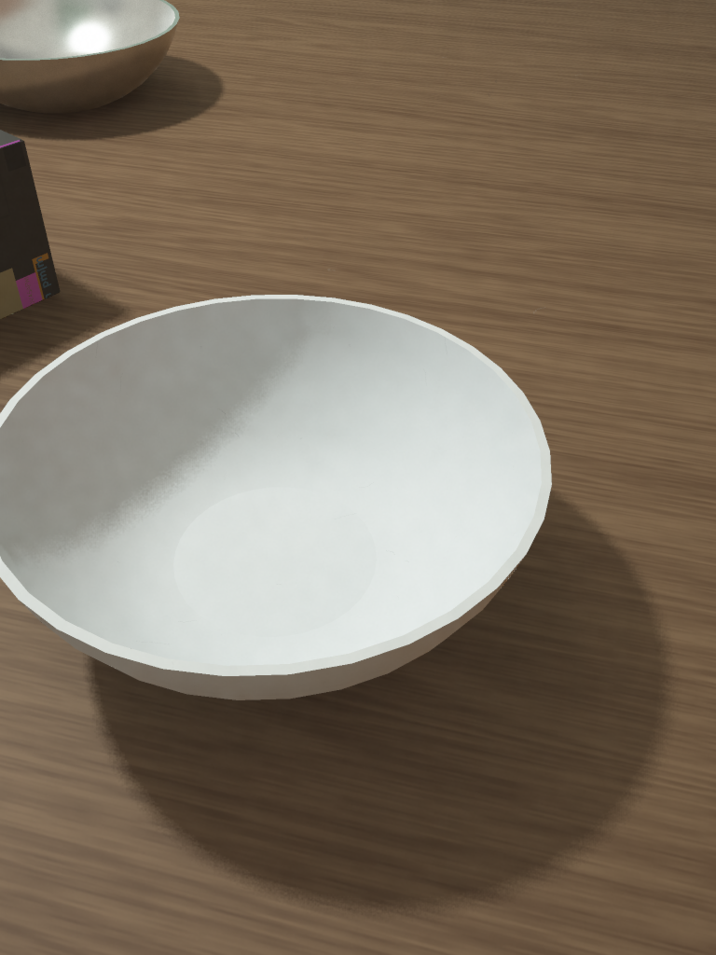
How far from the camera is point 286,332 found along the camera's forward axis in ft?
1.113

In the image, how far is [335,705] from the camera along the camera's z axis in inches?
10.52

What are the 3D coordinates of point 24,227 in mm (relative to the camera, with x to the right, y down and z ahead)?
(-155, -116, 409)

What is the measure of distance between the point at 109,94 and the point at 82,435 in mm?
391

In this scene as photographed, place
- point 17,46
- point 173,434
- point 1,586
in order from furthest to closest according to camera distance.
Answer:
point 17,46 → point 173,434 → point 1,586

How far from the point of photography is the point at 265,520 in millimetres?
319

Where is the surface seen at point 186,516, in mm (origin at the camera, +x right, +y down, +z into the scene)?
(-62, 14, 320)

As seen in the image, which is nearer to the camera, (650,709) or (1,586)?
(650,709)

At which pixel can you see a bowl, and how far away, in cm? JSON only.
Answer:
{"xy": [267, 493], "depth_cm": 33.0}

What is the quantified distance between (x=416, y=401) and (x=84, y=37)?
530 mm

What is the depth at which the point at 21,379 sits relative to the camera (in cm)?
38.7

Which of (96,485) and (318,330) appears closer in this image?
(96,485)

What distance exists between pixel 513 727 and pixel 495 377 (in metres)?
0.115

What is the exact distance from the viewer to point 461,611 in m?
0.223

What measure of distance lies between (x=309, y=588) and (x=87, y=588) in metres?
0.071

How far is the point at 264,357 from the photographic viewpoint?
342mm

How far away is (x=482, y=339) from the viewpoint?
41.7 centimetres

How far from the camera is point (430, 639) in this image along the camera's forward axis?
223 millimetres
